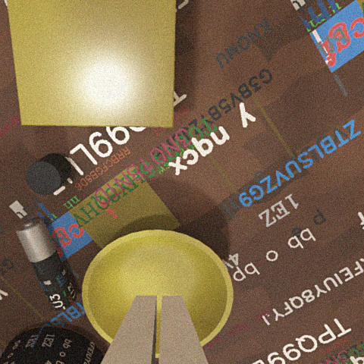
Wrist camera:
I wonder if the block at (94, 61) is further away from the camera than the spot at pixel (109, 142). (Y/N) N
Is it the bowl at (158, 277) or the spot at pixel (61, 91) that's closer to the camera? the spot at pixel (61, 91)
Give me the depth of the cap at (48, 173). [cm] ~15.3 cm
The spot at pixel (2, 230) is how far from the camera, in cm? ~18.0 cm
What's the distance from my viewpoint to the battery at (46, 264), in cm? ~17.2 cm
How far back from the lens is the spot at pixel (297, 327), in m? ~0.205 m
